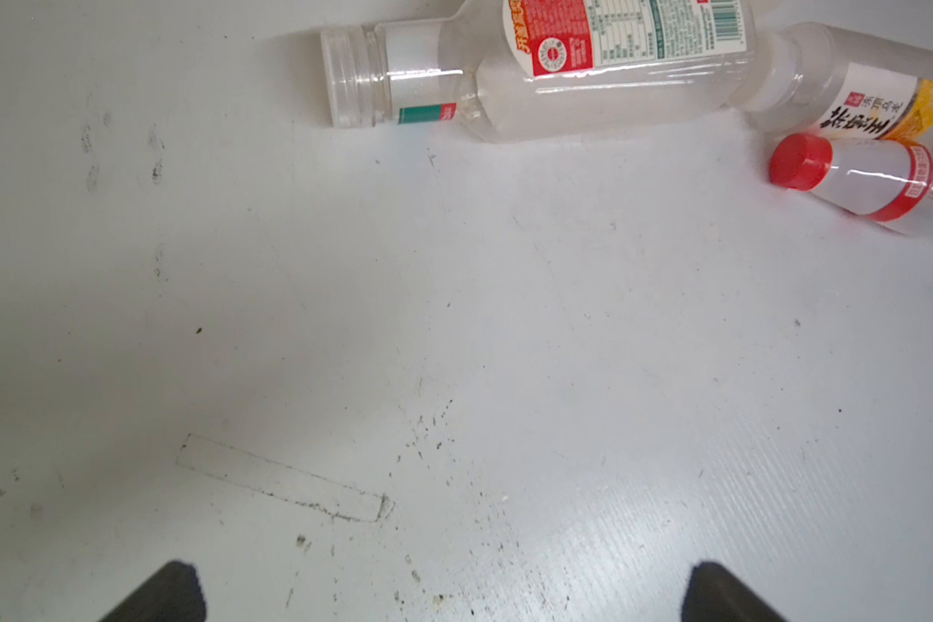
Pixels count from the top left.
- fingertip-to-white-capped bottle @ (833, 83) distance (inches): 13.0
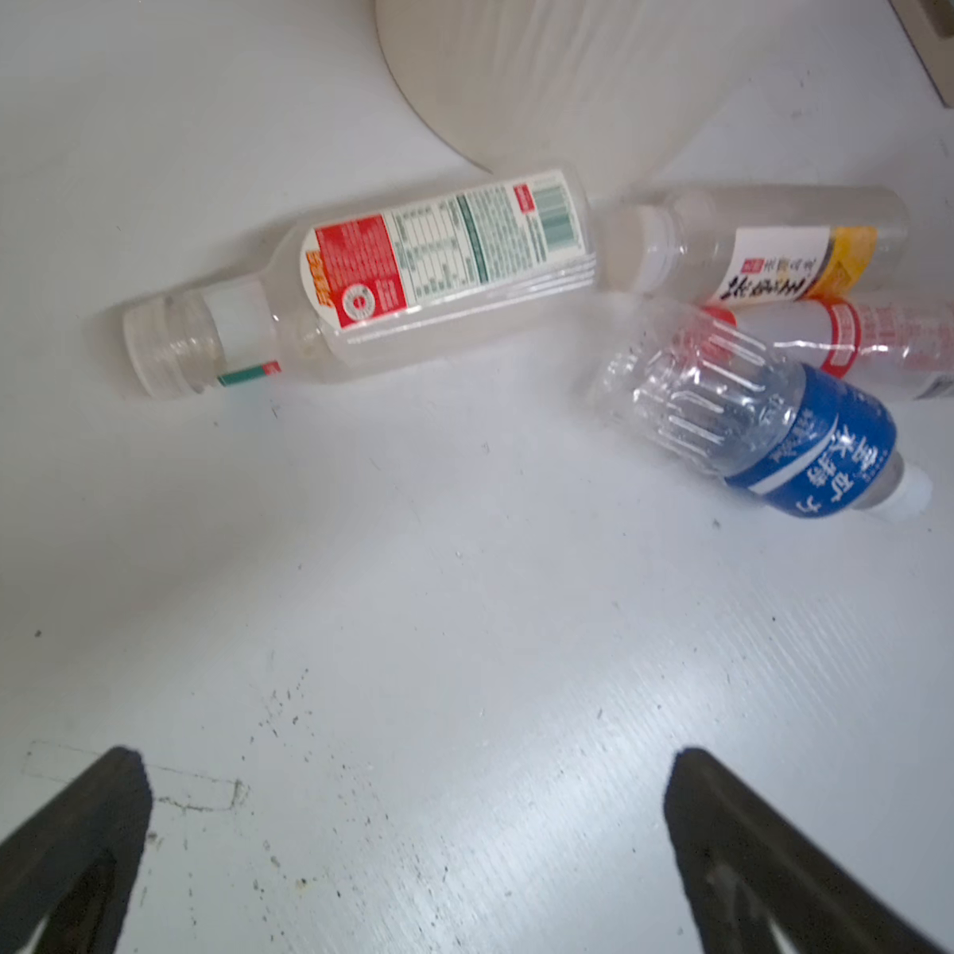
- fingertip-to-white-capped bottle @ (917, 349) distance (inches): 12.9
